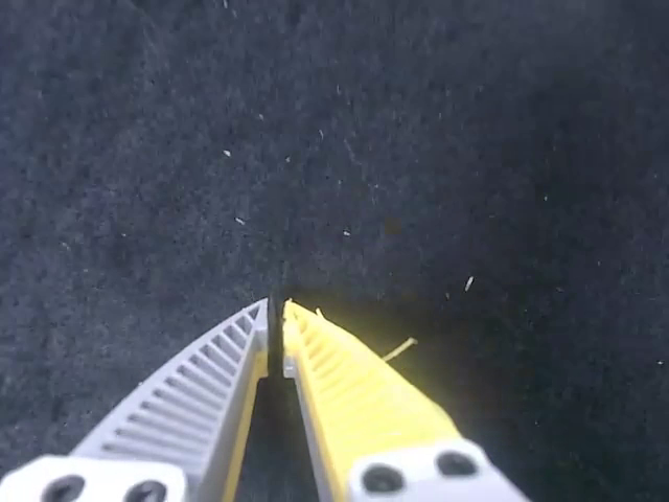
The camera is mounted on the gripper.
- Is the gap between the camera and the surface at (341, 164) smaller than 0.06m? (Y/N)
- N
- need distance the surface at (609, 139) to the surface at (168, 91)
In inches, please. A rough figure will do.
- 5in
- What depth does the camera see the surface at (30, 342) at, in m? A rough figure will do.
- 0.14m
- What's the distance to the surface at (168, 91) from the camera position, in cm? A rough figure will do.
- 14cm
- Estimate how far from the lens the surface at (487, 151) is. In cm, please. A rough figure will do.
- 15cm
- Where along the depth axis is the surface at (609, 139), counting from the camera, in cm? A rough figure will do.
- 15cm
